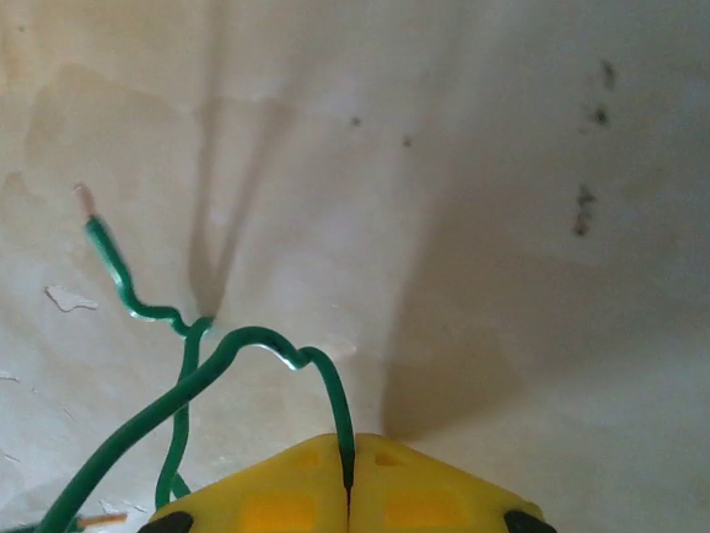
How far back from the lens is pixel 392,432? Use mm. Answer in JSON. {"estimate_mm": 90}
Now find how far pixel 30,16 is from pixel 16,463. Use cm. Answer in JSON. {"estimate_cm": 15.1}
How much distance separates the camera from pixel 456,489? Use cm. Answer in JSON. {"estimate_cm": 6.9}
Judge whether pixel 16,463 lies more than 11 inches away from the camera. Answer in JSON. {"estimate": false}
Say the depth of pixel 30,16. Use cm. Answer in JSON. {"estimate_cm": 8.6}
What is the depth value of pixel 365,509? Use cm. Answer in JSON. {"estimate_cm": 6.4}
